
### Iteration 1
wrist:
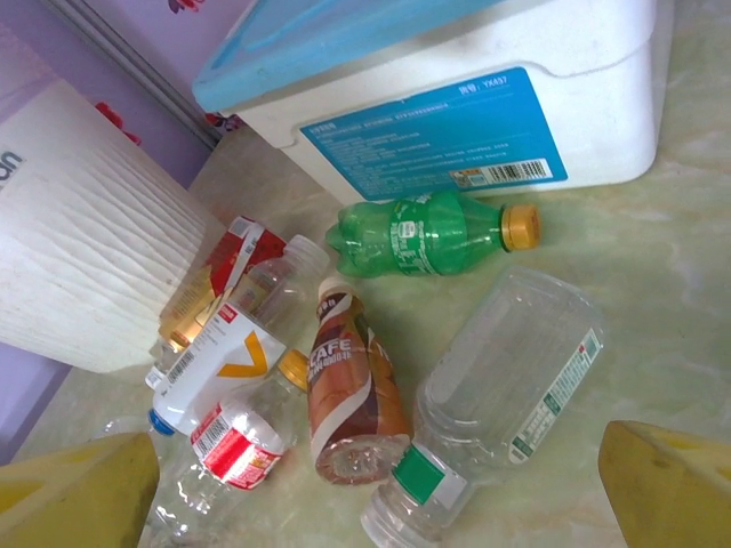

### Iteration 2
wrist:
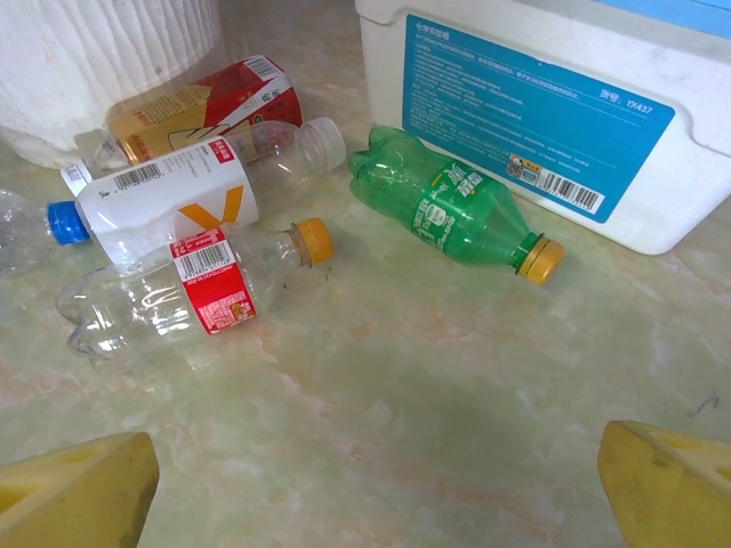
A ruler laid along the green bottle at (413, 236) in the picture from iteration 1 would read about sixteen centimetres.
